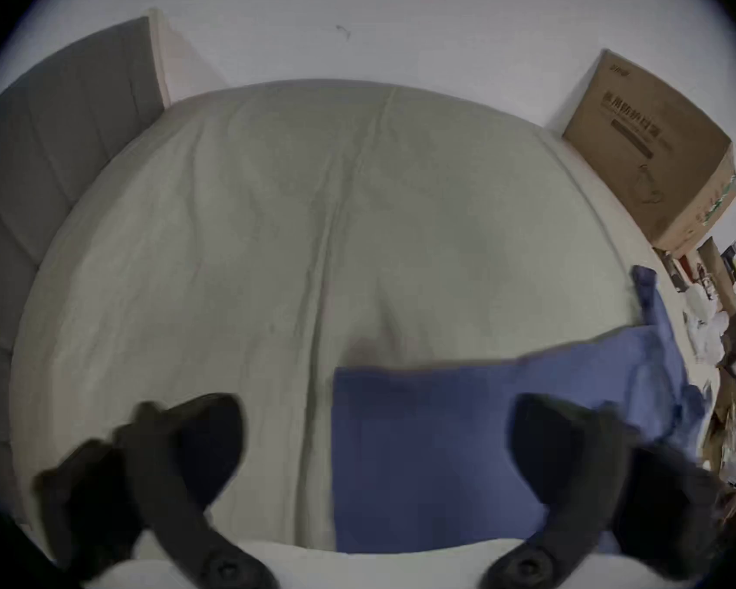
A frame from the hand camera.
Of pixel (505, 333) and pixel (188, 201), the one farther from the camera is pixel (188, 201).
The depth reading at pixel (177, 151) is 0.296 m.
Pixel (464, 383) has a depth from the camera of 0.174 m.
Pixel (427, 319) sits 0.199 m from the camera.
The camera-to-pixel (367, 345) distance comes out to 0.183 m.
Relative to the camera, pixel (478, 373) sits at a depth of 0.179 m.
